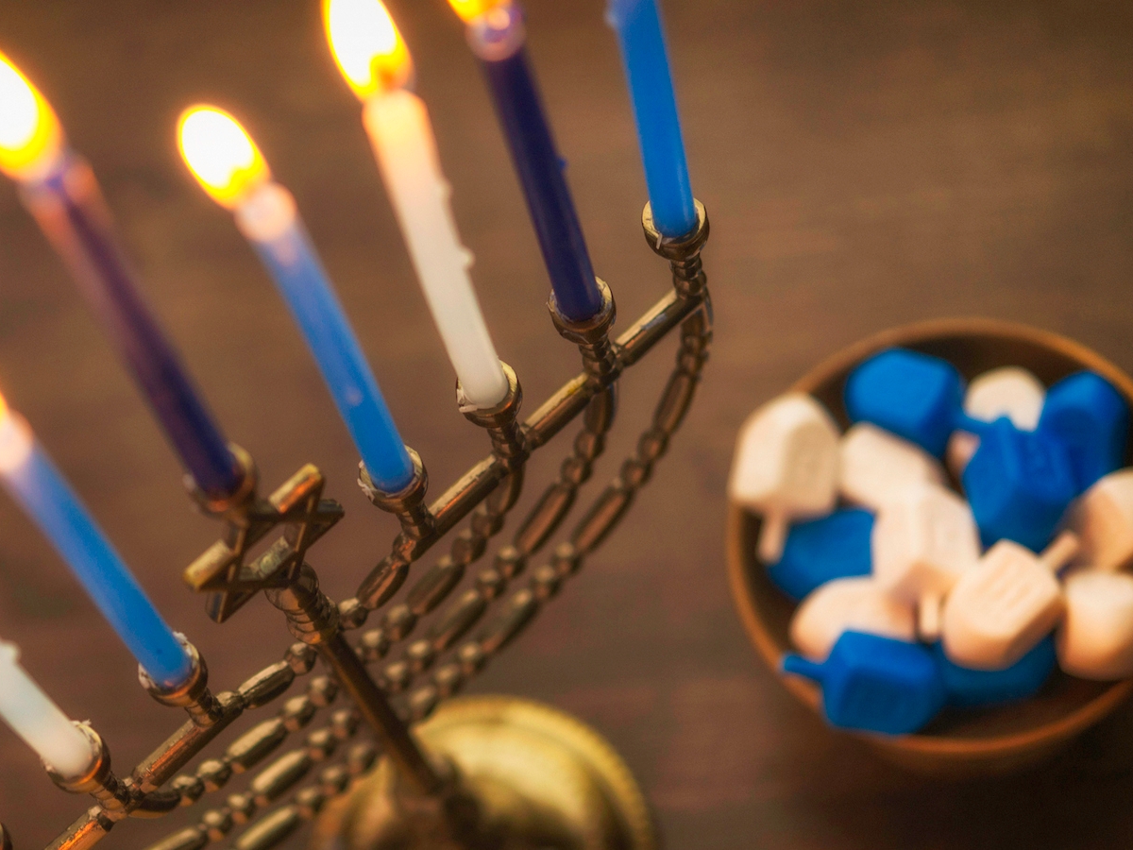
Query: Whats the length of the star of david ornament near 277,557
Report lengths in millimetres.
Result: About 33 millimetres
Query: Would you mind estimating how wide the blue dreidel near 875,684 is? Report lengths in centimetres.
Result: About 2.7 centimetres
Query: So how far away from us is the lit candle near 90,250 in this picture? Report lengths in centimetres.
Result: About 28.5 centimetres
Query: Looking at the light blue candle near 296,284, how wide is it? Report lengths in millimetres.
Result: About 8 millimetres
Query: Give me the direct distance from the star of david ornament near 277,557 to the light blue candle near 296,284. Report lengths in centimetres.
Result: About 7.8 centimetres
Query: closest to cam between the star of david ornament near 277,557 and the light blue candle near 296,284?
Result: The light blue candle
